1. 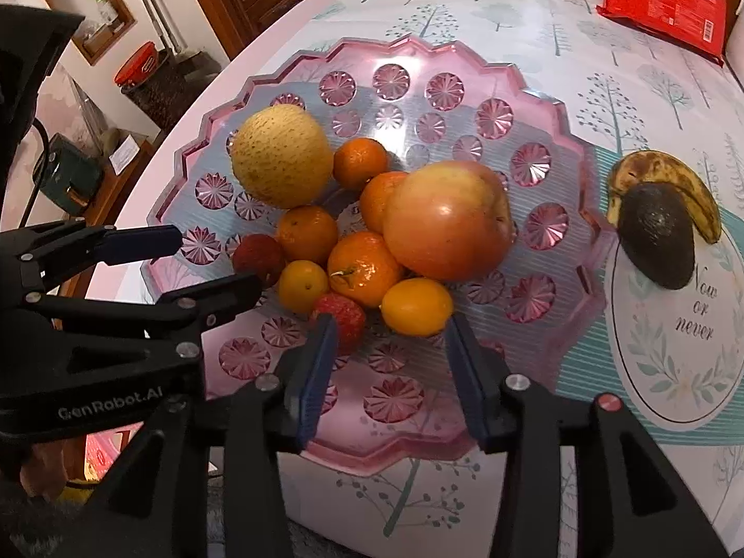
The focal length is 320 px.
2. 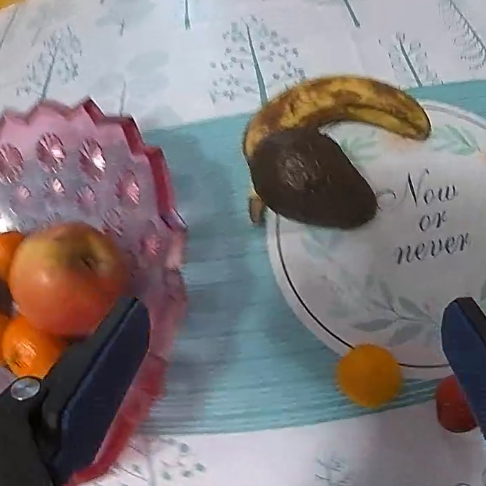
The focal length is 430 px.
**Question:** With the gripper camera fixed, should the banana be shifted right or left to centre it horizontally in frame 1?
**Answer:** left

